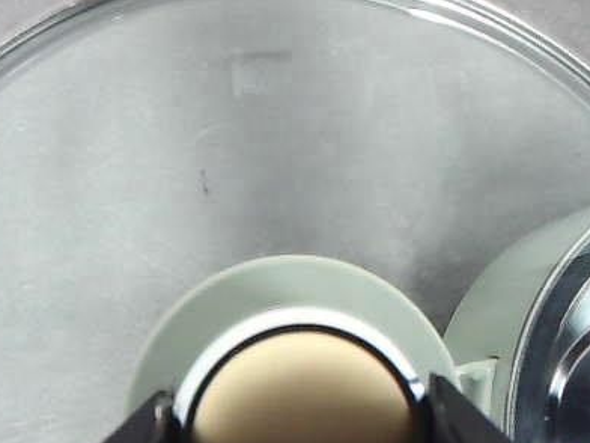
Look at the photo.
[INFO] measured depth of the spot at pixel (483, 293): 37.6 cm
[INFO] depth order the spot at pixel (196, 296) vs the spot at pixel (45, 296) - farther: the spot at pixel (45, 296)
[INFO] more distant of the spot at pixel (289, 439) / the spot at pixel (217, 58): the spot at pixel (217, 58)
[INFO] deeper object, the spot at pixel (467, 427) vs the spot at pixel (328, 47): the spot at pixel (328, 47)
